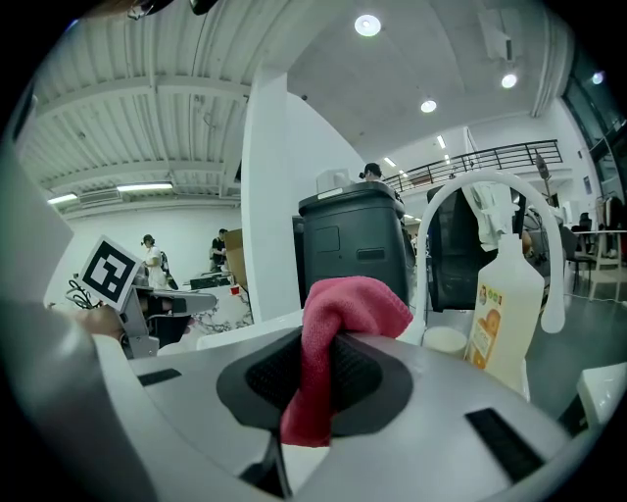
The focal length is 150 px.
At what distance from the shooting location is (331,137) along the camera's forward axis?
2535 mm

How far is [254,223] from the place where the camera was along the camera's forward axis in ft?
2.34

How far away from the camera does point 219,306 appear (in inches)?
33.79

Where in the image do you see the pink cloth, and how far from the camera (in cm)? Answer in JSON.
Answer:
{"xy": [337, 323], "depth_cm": 9.4}

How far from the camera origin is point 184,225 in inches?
111.38

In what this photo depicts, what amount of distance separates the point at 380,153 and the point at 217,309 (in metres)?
6.46

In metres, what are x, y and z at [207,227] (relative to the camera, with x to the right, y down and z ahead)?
(-2.694, -0.650, 3.164)

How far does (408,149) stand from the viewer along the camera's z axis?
167.97 inches

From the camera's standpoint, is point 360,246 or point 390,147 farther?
point 390,147

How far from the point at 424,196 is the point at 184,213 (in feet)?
22.84

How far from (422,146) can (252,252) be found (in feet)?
21.28

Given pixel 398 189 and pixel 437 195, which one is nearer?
pixel 437 195

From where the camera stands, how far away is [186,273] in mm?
2824

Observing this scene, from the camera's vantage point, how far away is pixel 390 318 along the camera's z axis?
98mm

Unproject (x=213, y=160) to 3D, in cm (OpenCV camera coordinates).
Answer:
(-194.4, -177.5, 219.2)

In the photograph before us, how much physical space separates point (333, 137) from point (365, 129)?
2.55 m

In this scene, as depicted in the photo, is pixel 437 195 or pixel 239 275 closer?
pixel 437 195

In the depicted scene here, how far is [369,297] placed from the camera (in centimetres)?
9.8
